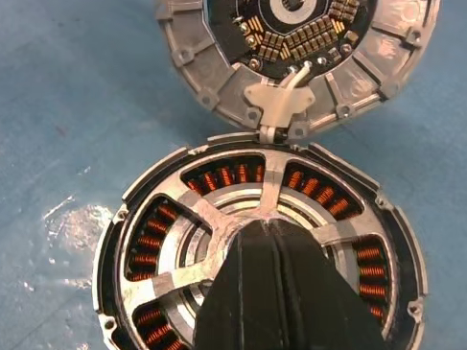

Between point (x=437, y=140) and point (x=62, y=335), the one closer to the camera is point (x=62, y=335).
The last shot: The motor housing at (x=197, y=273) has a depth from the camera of 11 cm.
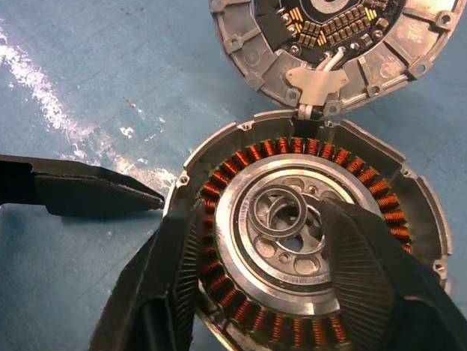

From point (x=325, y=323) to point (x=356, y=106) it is 8 cm.
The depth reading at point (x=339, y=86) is 12 cm.
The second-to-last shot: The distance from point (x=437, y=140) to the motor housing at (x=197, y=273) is 14 cm.
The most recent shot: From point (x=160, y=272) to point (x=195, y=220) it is 3 cm.
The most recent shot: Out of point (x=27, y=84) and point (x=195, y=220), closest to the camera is point (x=195, y=220).
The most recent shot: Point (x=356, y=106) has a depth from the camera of 12 cm.
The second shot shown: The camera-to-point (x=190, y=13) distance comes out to 21 cm.
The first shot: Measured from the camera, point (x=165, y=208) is 12 cm away.
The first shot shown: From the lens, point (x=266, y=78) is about 14 cm away.
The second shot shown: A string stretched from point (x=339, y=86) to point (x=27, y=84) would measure 19 cm.
